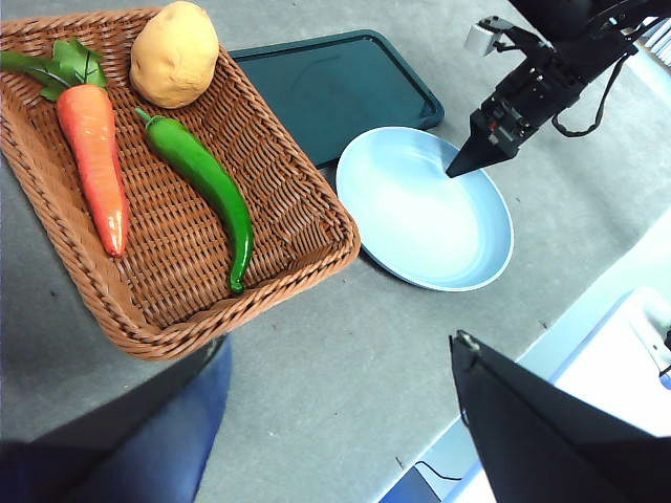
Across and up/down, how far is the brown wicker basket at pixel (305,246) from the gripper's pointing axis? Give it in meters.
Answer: 0.031 m left and 0.062 m down
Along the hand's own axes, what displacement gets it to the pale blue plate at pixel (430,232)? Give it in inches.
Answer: 3.5 in right, 3.1 in down and 13.8 in forward
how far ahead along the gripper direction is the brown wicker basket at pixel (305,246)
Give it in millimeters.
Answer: 254 mm
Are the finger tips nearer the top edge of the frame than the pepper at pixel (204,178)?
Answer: No
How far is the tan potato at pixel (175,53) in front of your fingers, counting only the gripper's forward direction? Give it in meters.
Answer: 0.295 m
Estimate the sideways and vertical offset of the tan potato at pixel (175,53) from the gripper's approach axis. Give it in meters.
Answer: 0.133 m left and 0.086 m up
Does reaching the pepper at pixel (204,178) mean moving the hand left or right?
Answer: Left
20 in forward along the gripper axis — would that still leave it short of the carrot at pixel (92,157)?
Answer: No
